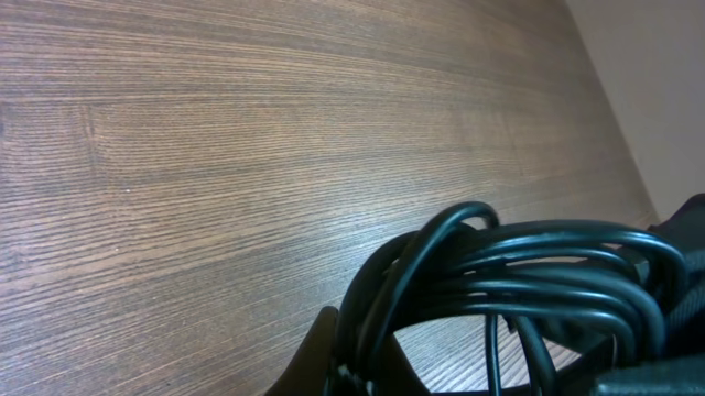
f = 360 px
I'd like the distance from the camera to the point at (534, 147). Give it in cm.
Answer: 49.5
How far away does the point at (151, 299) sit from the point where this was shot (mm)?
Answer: 188
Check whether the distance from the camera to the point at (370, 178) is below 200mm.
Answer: no
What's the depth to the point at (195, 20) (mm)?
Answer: 250
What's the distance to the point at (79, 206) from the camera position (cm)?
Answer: 18.1
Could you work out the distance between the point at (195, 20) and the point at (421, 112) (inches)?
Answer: 8.7
